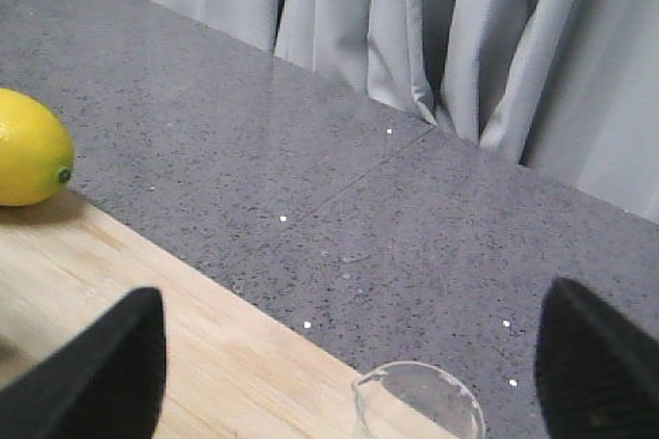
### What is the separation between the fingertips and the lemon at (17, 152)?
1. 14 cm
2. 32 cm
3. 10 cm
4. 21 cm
2.

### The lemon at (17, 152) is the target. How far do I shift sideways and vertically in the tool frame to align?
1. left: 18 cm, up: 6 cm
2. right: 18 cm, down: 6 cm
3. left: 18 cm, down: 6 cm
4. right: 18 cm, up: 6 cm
3.

